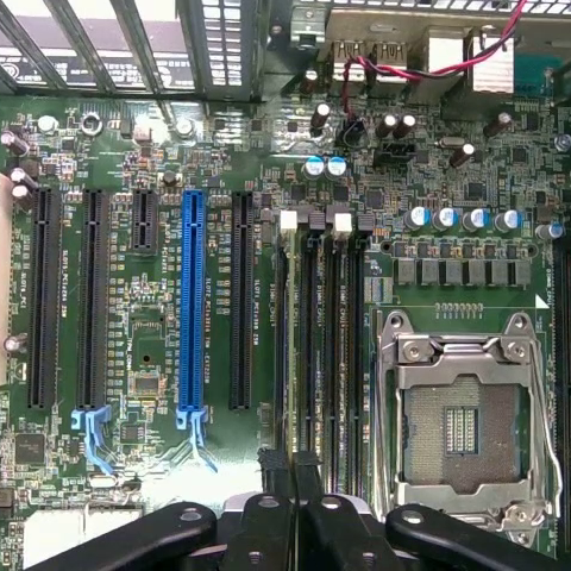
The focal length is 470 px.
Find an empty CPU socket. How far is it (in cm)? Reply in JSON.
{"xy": [465, 416], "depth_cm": 20.4}
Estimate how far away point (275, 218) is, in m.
0.21
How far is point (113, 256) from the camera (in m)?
0.20
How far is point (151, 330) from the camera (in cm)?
20.1
